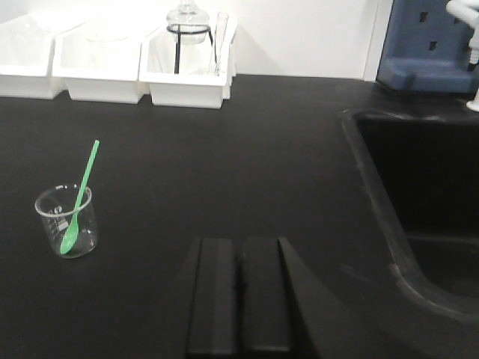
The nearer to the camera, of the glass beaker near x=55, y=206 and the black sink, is the glass beaker.
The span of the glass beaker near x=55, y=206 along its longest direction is 7.4 centimetres.
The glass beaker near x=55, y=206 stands 5.9 centimetres high.
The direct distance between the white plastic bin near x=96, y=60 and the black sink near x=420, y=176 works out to 65.4 centimetres.
